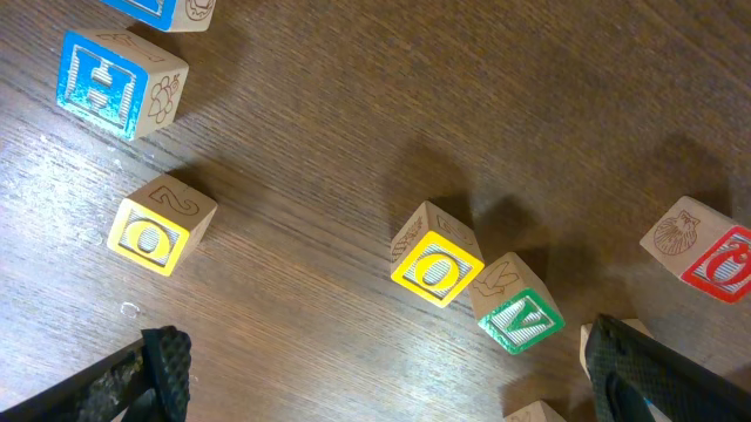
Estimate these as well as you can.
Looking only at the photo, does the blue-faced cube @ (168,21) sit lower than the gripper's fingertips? no
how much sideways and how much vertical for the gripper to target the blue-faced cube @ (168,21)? 0.07 m left, then 0.07 m up
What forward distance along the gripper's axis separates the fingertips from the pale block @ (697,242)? 0.07 m
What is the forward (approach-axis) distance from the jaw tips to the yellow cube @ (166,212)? 0.08 m
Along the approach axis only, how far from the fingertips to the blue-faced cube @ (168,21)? 0.07 m
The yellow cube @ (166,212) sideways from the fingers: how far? 0.09 m left
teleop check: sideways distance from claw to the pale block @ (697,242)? 0.14 m right
